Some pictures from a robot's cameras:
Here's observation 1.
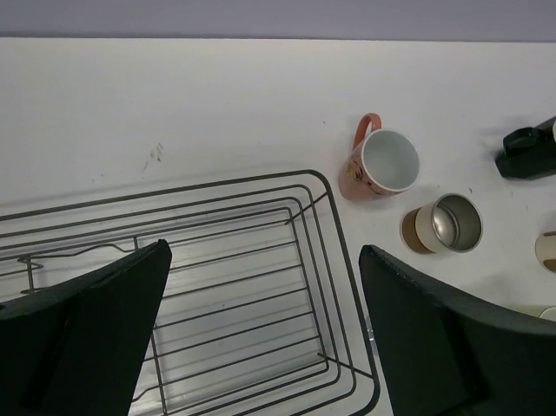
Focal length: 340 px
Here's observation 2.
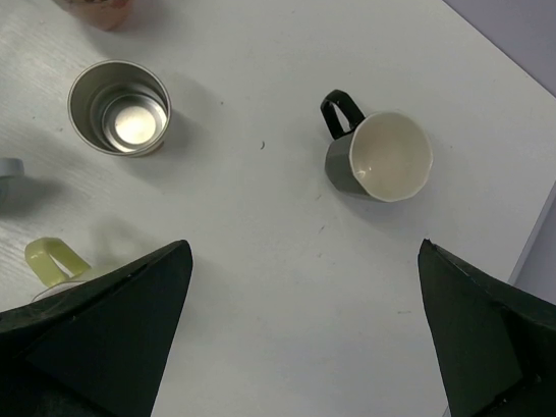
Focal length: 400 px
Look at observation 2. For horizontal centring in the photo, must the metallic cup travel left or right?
Right.

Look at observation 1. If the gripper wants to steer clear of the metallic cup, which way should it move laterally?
Left.

